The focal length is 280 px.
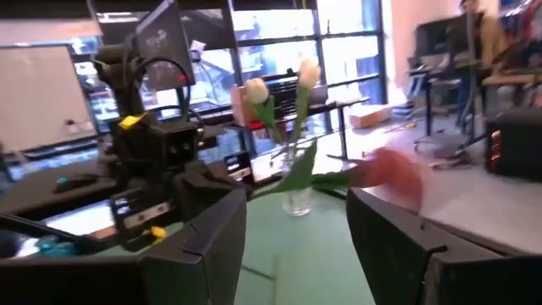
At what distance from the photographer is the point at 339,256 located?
46.1cm

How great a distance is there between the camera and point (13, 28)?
7.864ft

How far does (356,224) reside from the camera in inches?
3.77

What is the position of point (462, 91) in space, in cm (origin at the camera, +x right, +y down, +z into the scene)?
(213.3, -69.4, 312.1)

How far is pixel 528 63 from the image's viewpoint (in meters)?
2.685

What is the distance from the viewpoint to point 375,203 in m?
0.089

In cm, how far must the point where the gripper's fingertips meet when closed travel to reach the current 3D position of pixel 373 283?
3.8

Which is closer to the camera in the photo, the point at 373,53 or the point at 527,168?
the point at 527,168

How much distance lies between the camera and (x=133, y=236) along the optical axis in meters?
0.249

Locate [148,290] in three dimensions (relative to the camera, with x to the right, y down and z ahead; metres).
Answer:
(-0.017, 0.018, 0.036)

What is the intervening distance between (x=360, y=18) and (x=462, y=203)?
369.0 cm

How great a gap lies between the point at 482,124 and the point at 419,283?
3.835 meters

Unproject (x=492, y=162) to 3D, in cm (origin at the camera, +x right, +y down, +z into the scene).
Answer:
(208.6, 9.3, 263.1)

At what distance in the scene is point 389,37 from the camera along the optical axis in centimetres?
467.8

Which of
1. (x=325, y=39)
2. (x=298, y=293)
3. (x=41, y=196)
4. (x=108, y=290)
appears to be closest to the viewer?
(x=108, y=290)

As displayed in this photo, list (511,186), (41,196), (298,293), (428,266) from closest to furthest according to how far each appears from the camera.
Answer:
(428,266), (298,293), (41,196), (511,186)

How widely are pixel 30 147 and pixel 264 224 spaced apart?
8.716 ft

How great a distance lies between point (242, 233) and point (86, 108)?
303.5cm

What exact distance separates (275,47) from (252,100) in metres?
3.843

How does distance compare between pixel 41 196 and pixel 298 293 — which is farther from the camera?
pixel 41 196

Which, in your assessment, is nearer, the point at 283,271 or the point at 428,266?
the point at 428,266

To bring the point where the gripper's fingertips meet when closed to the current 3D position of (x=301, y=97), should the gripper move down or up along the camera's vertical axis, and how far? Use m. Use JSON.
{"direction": "up", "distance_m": 0.128}

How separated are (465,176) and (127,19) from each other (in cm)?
386.9

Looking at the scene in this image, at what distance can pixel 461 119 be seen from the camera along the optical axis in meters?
3.452

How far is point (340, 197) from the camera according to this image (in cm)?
66.8

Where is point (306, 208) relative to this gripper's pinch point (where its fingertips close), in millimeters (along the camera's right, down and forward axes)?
(56, 108, 511)

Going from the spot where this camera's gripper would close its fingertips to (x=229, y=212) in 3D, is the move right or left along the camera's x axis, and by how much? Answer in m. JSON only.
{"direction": "left", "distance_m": 0.024}
